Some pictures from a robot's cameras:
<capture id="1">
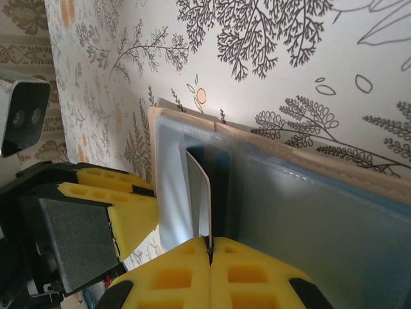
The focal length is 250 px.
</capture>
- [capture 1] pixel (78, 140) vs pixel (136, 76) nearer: pixel (136, 76)
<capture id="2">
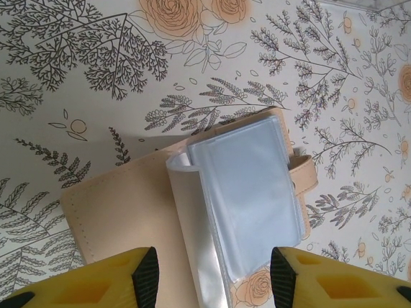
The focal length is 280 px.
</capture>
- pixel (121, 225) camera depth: 137 millimeters
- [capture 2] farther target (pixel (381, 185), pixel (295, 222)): pixel (381, 185)
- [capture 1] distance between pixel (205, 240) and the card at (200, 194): 30 millimeters
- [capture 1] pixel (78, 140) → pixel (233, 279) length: 389 millimeters
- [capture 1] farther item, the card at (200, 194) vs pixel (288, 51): the card at (200, 194)
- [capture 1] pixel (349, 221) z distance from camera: 70 millimeters
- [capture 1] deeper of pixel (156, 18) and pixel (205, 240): pixel (156, 18)
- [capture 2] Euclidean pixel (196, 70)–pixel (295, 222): 127 millimeters
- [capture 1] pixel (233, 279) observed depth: 69 millimeters
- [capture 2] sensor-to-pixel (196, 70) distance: 176 millimeters
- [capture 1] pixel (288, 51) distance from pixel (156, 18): 92 millimeters
